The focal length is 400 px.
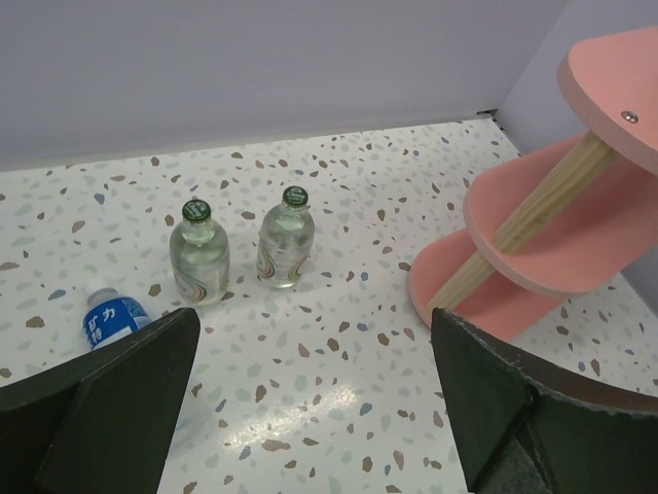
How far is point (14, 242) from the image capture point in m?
0.50

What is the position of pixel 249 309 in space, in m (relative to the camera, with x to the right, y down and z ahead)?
(-0.113, 0.077, 0.526)

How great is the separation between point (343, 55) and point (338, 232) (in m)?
0.30

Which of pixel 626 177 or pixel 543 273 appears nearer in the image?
pixel 543 273

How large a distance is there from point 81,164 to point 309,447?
1.694ft

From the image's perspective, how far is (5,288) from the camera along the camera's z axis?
0.47m

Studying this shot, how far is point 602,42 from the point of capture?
1.186ft

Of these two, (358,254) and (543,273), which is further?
(358,254)

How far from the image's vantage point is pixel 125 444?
9.6cm

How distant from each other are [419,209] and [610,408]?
0.66m

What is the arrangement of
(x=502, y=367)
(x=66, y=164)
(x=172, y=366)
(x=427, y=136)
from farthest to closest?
1. (x=427, y=136)
2. (x=66, y=164)
3. (x=172, y=366)
4. (x=502, y=367)

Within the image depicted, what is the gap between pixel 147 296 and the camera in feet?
1.66

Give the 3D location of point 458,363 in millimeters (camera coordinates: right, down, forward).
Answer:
(36, 33, 118)

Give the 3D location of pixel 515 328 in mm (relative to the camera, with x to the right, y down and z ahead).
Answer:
(257, 112, 569)

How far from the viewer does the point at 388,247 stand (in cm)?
63.7

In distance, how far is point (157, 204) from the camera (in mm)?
585

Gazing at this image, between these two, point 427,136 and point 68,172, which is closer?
point 68,172

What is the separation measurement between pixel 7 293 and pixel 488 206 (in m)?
0.57

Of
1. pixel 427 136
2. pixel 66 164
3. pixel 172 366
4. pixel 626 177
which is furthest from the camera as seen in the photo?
pixel 427 136

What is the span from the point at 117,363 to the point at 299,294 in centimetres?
46.4

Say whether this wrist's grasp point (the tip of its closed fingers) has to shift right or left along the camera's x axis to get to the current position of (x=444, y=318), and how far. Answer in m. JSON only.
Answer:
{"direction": "right", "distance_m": 0.044}

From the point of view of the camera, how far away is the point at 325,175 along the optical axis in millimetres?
693

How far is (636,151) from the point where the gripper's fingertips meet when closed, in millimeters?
275

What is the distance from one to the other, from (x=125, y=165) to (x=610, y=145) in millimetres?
615

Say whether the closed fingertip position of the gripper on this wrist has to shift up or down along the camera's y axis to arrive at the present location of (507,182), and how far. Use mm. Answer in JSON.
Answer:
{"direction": "up", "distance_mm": 106}

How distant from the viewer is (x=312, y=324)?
534 mm

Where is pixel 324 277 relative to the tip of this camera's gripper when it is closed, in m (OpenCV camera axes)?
(-0.008, 0.015, 0.431)
